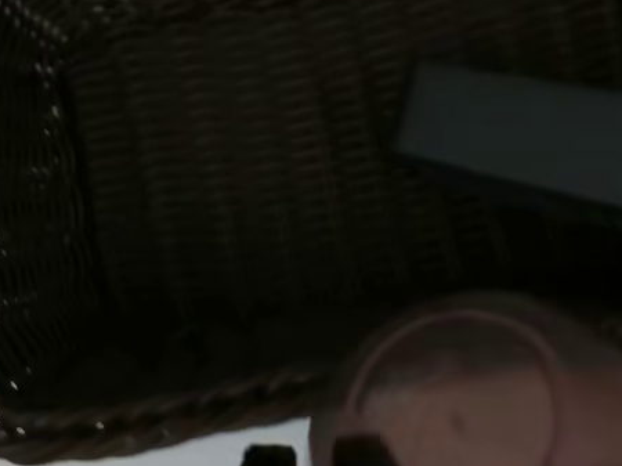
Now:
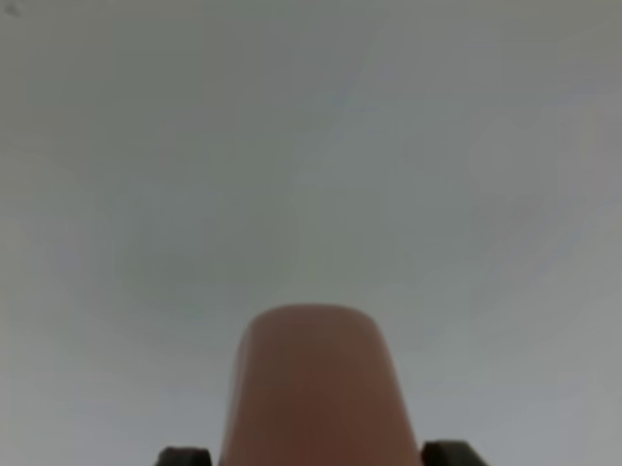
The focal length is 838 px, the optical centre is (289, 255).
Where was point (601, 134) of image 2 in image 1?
out of view
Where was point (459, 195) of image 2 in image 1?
out of view
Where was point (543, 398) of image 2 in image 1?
out of view
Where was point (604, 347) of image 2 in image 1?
out of view
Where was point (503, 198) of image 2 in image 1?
out of view
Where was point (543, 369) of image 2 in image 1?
out of view
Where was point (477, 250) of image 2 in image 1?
out of view
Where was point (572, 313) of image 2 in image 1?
out of view
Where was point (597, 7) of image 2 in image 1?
out of view
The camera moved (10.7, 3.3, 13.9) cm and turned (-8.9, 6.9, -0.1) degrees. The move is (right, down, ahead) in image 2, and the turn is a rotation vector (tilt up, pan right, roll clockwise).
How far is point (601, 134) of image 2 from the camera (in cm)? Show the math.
In image 1: out of view, so can't triangulate
Depth ≈ 22.4 cm
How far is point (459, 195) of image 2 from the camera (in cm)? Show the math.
In image 1: out of view, so can't triangulate
Depth ≈ 22.3 cm
